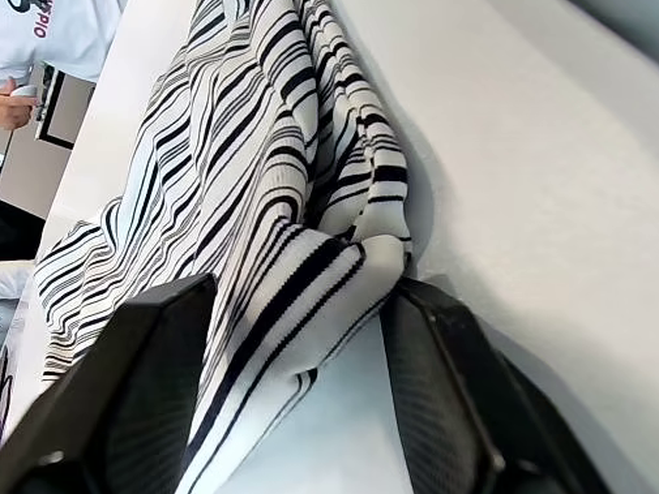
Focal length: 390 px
Would you say point [165, 257] or point [283, 124] is farther from the camera?
Point [165, 257]
How far back from point [261, 260] is point [150, 265] along the optical axis? Round it.
About 4 inches
what's the real distance point [261, 260] to point [388, 244]
Round it.
About 1 inch
What's the distance to point [540, 269] from the camera position? Round it.
About 3 inches
